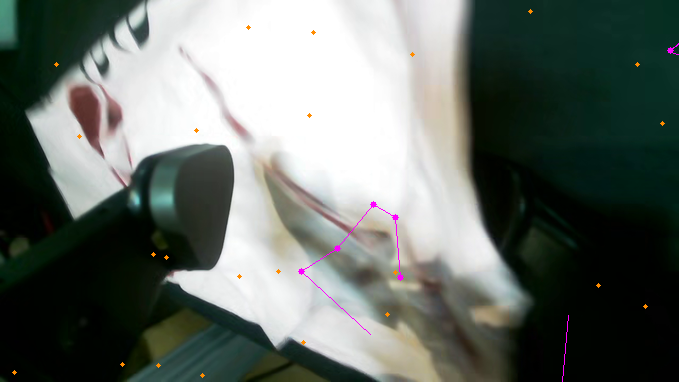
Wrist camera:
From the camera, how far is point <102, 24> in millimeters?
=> ~209mm.
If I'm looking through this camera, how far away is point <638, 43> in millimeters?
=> ~71mm.
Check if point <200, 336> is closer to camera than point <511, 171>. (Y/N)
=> N.
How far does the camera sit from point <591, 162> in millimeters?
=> ~84mm.
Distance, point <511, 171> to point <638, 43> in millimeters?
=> ~42mm.
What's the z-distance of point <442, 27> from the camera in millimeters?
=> ~95mm.
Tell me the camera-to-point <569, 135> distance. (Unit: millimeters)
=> ~85mm.
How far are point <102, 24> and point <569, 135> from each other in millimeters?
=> ~290mm.
